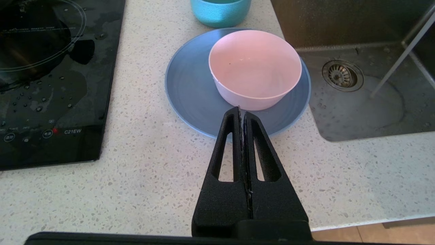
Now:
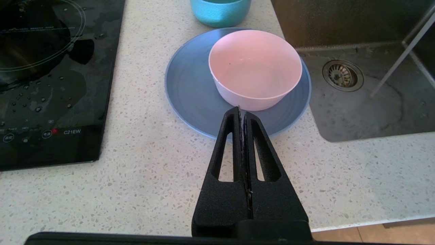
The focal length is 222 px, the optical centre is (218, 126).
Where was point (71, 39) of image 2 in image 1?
[72, 39]
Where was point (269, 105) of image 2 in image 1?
[269, 105]
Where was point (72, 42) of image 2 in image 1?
[72, 42]
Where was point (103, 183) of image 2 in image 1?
[103, 183]
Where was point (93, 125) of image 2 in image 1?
[94, 125]
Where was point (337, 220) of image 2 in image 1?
[337, 219]
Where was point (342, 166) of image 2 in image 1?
[342, 165]
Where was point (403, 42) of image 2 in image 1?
[402, 42]
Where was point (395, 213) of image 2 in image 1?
[394, 213]
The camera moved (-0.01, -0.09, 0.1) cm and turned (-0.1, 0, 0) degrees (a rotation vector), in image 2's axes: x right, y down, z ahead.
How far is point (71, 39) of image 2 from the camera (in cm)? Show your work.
Same point in image 1: (72, 39)
Lens distortion: small
With the camera's turn undone = (72, 39) rotated by (0.1, 0, 0) degrees = (72, 39)
Disparity in x = 72 - 71 = 1 px, too small to triangulate
Depth ≈ 36.6 cm
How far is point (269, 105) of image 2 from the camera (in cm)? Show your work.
Same point in image 1: (269, 105)
Lens distortion: small
With the camera's turn undone = (269, 105) rotated by (0.1, 0, 0) degrees = (269, 105)
Disparity in x = 269 - 269 = 0 px, too small to triangulate
Depth ≈ 28.2 cm
